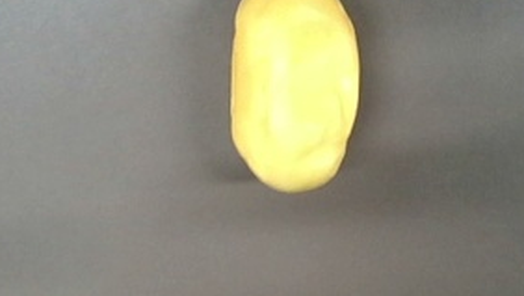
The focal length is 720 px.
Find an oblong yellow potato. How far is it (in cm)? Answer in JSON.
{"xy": [294, 82], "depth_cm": 26.1}
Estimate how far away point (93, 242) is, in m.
0.346
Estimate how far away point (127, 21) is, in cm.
32.1
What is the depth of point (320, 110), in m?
0.264
